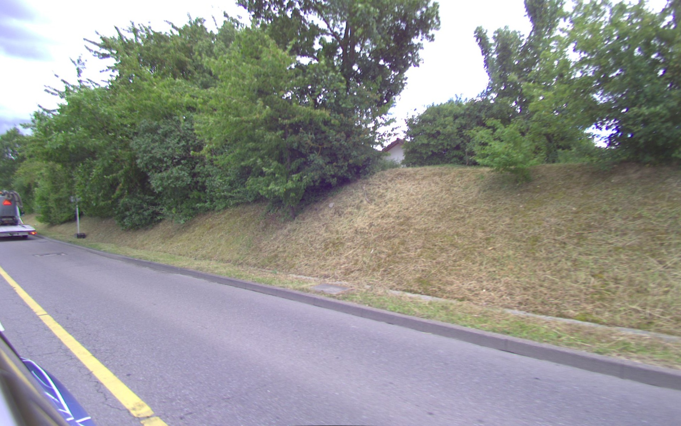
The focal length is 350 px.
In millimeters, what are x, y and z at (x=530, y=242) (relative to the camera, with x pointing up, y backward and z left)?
(-529, -6350, -3494)

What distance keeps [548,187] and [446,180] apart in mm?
2472

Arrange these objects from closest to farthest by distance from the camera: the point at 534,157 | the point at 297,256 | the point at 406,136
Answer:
the point at 534,157, the point at 297,256, the point at 406,136

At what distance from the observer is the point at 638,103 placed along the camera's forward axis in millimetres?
6656

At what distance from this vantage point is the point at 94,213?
72.8ft

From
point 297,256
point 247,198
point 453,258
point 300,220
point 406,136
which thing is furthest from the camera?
point 247,198

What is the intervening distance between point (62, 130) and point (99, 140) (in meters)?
2.46

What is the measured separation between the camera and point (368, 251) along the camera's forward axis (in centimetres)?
804

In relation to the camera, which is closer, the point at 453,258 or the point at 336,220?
the point at 453,258

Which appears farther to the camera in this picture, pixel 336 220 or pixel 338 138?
pixel 338 138

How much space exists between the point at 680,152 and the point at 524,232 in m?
3.30

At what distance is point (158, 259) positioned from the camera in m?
10.7

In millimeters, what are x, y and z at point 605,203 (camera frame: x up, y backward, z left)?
(142, -6501, -4969)

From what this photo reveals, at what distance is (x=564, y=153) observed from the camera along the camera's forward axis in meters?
10.0

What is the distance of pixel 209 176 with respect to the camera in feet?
47.1

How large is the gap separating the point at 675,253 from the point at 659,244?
0.75ft

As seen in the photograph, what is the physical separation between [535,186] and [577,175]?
2.72ft

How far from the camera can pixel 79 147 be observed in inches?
599

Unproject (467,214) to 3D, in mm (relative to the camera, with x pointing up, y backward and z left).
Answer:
(-60, -7821, -2929)

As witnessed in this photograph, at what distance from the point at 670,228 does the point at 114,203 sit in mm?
20441

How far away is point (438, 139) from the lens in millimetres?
10903

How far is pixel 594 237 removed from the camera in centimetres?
588
